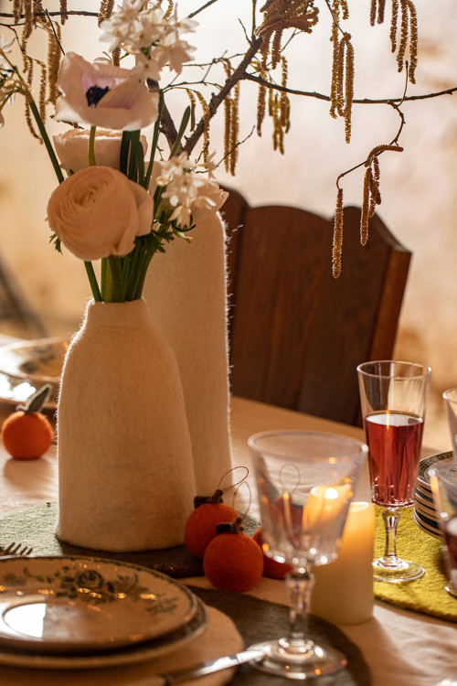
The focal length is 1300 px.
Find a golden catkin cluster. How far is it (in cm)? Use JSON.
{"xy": [366, 203], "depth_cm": 107.9}
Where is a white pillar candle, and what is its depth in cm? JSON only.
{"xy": [348, 573], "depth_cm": 96.5}
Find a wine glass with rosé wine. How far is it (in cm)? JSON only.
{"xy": [394, 448], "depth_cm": 105.5}
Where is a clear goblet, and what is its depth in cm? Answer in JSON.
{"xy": [303, 530], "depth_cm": 88.5}
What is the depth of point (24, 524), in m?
1.13
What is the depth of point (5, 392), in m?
1.49
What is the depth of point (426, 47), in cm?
231.7
